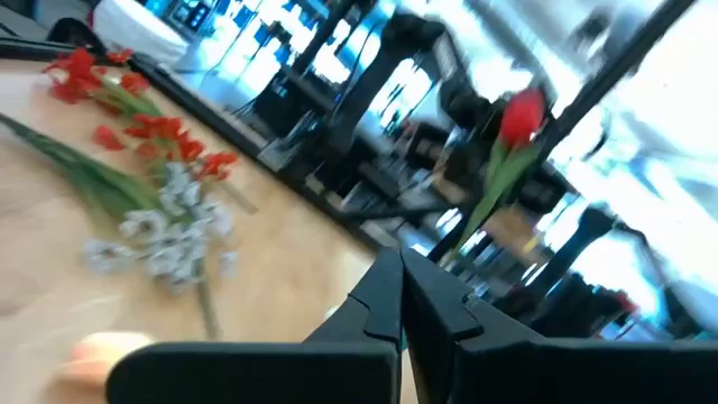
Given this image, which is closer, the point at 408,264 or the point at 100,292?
the point at 408,264

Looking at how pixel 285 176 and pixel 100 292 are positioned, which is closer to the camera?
pixel 100 292

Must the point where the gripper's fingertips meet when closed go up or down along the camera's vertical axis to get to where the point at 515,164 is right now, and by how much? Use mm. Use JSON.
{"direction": "up", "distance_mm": 67}

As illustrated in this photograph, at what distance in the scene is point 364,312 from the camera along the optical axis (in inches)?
2.63

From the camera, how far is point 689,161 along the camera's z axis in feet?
10.055

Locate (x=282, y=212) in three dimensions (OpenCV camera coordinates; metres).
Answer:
(-0.141, 0.012, 0.644)

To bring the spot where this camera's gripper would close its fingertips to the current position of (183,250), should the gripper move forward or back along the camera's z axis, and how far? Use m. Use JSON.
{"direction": "forward", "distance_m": 0.234}

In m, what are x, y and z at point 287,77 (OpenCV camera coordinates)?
(-0.261, -0.449, 1.278)

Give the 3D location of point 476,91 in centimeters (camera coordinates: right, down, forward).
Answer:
(16.1, -16.0, 50.9)

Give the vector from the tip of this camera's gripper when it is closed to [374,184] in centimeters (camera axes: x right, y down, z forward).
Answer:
(3.4, -9.4, 119.7)

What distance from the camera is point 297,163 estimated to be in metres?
0.763

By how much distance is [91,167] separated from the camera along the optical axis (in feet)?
1.132

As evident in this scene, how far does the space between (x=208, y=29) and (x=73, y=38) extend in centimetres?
447.9

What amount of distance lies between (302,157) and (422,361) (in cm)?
71.0

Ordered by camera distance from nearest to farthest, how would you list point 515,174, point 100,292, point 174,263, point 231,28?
1. point 100,292
2. point 174,263
3. point 515,174
4. point 231,28

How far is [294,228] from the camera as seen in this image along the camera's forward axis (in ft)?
2.055

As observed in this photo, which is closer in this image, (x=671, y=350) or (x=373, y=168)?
(x=671, y=350)

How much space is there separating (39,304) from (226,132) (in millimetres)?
528

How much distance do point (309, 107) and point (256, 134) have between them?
0.464 metres

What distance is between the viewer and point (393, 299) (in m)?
0.073

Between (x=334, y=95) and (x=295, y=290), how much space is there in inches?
37.08

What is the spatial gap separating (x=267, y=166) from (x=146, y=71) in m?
0.280

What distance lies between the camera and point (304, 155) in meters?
0.758

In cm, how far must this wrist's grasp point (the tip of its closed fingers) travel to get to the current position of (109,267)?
29.4

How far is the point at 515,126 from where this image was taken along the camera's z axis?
1.377 feet

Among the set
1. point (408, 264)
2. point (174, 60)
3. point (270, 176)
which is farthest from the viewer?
point (174, 60)

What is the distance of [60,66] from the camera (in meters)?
0.453
